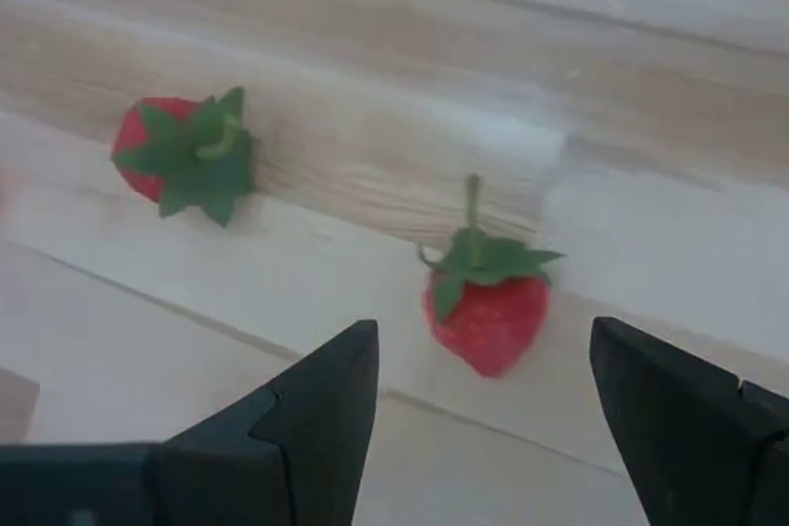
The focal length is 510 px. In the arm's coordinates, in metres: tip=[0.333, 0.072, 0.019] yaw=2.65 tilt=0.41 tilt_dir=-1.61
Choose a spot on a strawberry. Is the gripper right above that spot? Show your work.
Strawberry: at (486, 296)
Going straight down, the gripper lands at: (496, 321)
Gap right in the picture ≈ -0.003 m
Gap up in the picture ≈ 0.006 m
Picture right, in the arm's axes = (cos(yaw), sin(yaw)) = (cos(2.65), sin(2.65)) = (-0.882, 0.472)
Picture up, in the arm's axes = (-sin(yaw), cos(yaw)) = (-0.472, -0.882)
Move = gap right × picture right + gap up × picture up = -0.003 × (-0.882, 0.472) + 0.006 × (-0.472, -0.882) = (0.000, -0.007) m
New position = tip + move = (0.333, 0.072) + (0.000, -0.007) = (0.333, 0.065) m
Distance to move = √(0.000² + (-0.007)²) = 0.007 m
Lined up (within 0.02 m)? 0.007 < 0.02, so yes
